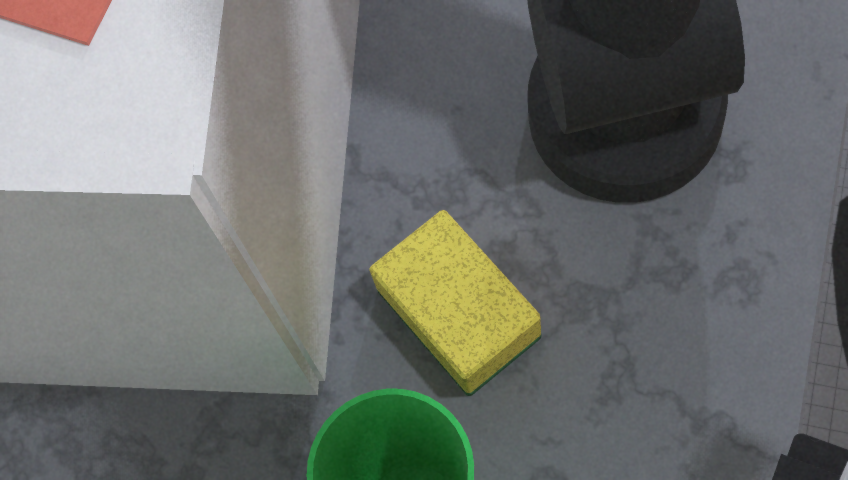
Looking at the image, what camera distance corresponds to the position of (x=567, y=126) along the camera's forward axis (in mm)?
766

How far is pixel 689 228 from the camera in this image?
0.849 m

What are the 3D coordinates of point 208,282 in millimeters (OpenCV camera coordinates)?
(-96, 19, 652)

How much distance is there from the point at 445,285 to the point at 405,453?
3.73 inches

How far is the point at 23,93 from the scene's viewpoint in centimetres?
57.6

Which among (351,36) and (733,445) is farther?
(351,36)

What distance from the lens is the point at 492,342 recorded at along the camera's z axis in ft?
2.603

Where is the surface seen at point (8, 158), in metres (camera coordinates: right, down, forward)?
(-0.161, -0.032, 0.566)

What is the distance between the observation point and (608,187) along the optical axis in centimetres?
83.6

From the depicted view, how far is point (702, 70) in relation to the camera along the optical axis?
74.9 centimetres

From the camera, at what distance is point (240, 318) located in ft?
2.300

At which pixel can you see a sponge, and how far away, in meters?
[456,302], 0.803 meters

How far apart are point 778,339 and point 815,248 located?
0.059 meters

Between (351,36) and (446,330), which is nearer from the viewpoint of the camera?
(446,330)

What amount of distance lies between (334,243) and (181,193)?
0.305 m

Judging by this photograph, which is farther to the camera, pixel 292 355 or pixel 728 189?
pixel 728 189

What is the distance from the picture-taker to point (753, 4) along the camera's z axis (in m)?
0.896

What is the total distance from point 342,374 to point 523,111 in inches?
7.66
